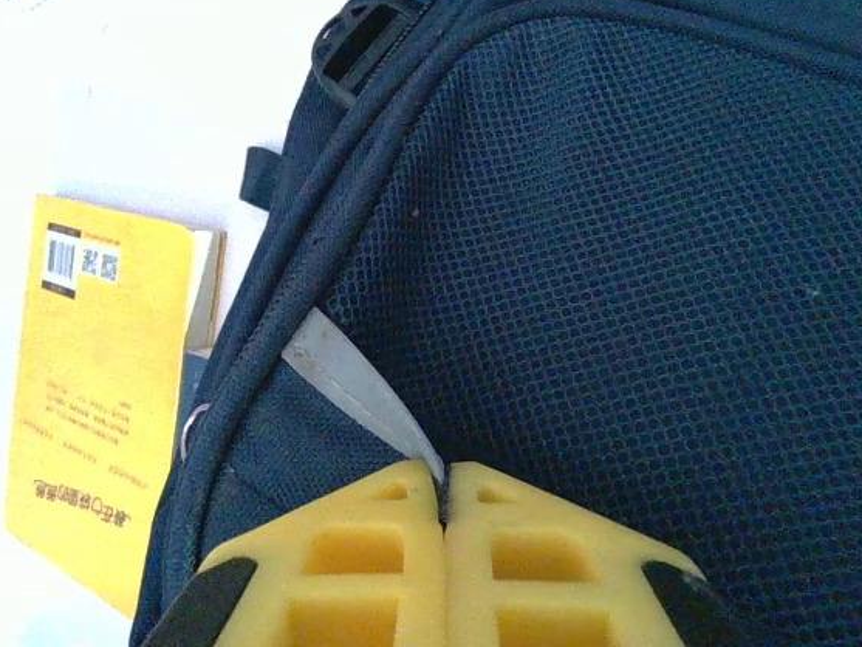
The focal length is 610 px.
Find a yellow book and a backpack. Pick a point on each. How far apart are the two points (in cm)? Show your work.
Yellow book: pixel (104, 386), depth ≈ 32.2 cm
Backpack: pixel (644, 260), depth ≈ 11.0 cm
Difference across the image ≈ 22.5 cm
Depth difference = 32.2 - 11.0 = 21.2 cm
Total distance = √(difference across the image² + depth difference²) = √(22.5² + 21.2²) = 30.9 cm
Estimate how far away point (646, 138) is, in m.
0.120
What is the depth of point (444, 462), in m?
0.106
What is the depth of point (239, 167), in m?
0.296
